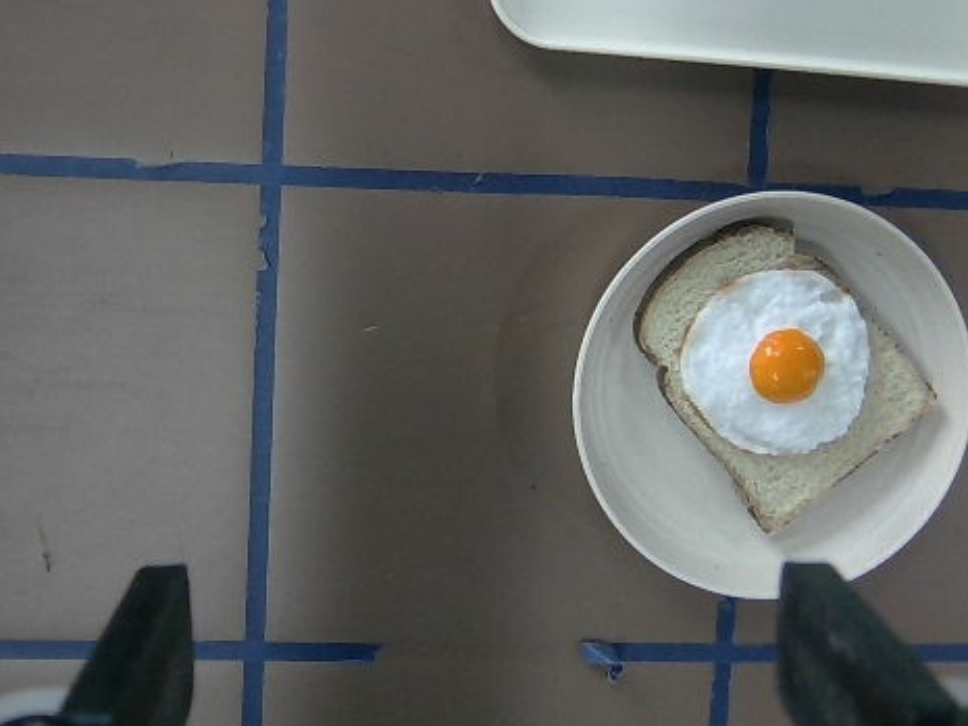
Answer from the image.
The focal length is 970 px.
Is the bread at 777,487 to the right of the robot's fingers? yep
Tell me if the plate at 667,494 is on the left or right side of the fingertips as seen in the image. right
